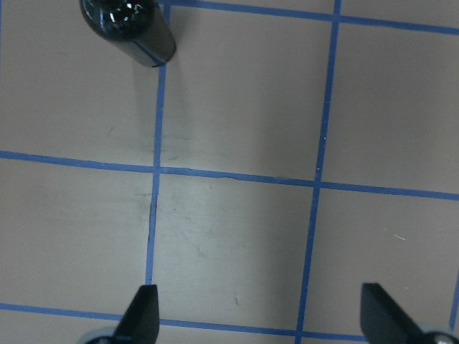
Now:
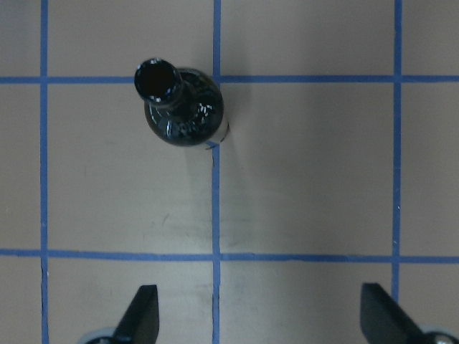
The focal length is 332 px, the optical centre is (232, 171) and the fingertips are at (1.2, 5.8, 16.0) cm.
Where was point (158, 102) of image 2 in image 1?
out of view
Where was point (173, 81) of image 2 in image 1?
out of view
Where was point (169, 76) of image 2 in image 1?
out of view
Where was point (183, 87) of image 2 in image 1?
out of view
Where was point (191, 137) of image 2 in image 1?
[123, 33]
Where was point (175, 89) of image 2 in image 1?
out of view
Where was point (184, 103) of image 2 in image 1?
out of view
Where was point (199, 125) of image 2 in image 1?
[130, 21]
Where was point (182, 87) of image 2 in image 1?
out of view
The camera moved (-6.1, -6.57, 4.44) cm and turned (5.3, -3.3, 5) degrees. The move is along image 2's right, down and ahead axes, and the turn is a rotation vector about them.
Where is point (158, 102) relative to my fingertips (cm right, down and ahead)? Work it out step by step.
Same point in image 1: out of view, so can't triangulate
Depth by eye: about 20.4 cm
Right of the camera = (x - centre x) * depth / focal length = (158 - 232) * 20.4 / 332 = -4.5 cm
Down from the camera = (y - centre y) * depth / focal length = (102 - 171) * 20.4 / 332 = -4.2 cm
Offset = (right, down, depth) - fingertips = (-4.5, -4.2, 20.4) - (1.2, 5.8, 16.0) = (-5.7, -10.0, 4.4) cm
Between the fingers? no
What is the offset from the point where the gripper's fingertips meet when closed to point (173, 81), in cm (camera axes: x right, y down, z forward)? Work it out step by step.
Same point in image 1: out of view, so can't triangulate
Depth by eye: about 20.2 cm
Right of the camera = (x - centre x) * depth / focal length = (173 - 232) * 20.2 / 332 = -3.6 cm
Down from the camera = (y - centre y) * depth / focal length = (81 - 171) * 20.2 / 332 = -5.5 cm
Offset = (right, down, depth) - fingertips = (-3.6, -5.5, 20.2) - (1.2, 5.8, 16.0) = (-4.8, -11.3, 4.2) cm
Between the fingers? no
